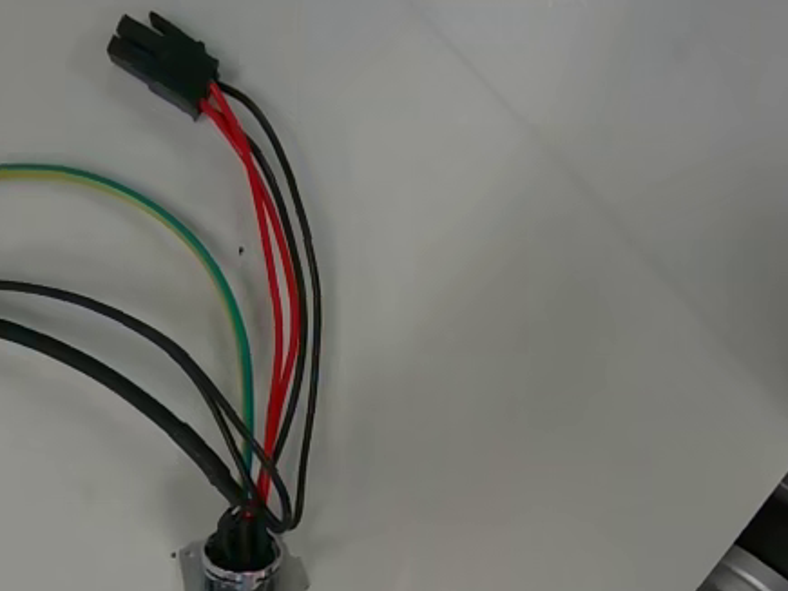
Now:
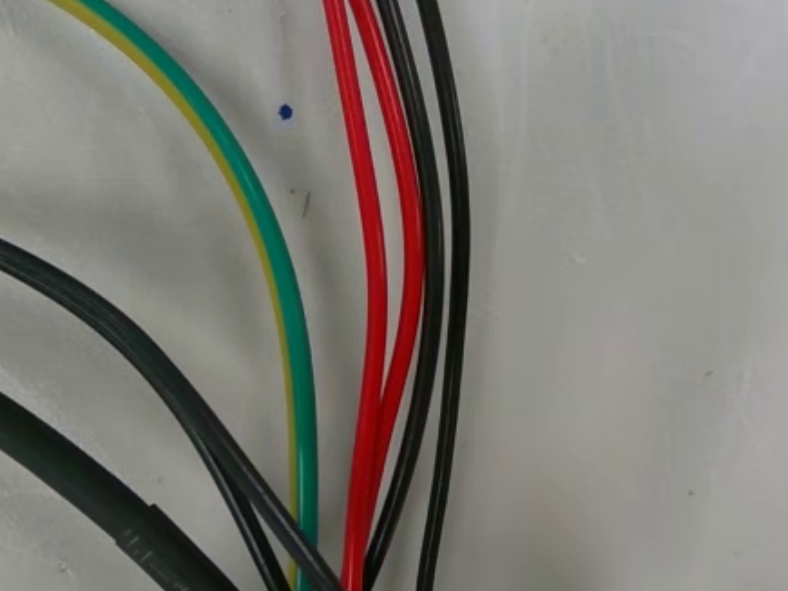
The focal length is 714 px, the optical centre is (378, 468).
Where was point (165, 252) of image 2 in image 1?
[183, 312]
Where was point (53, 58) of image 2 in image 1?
[136, 228]
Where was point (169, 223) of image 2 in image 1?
[185, 299]
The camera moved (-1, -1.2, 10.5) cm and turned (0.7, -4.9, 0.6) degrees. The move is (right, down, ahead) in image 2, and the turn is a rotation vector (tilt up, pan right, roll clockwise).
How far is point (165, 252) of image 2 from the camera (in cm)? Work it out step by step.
In image 1: (183, 312)
Lens distortion: small
Without the rotation = (183, 312) rotated by (-0.7, 4.9, -0.6) degrees = (246, 326)
Disparity in x = 246 − 165 = 81 px
Pixels from centre = 246 − 378 = -132 px
Depth = (focal length × move right − pixels from centre × move ahead) / disparity = (714 × (-1) − (-132) × 10.5) / 81 = (-714 − (-1386)) / 81 = 672 / 81 = 8.3 cm
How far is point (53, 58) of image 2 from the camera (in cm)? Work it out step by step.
In image 1: (136, 228)
Lens distortion: small
Without the rotation = (136, 228) rotated by (-0.7, 4.9, -0.6) degrees = (201, 246)
Disparity in y = 246 − 58 = 188 px
Pixels from centre = 246 − 468 = -222 px
Depth = (focal length × move down − pixels from centre × move ahead) / disparity = (714 × (-1.2) − (-222) × 10.5) / 188 = (-856.8 − (-2331)) / 188 = 1474.2 / 188 = 7.8 cm
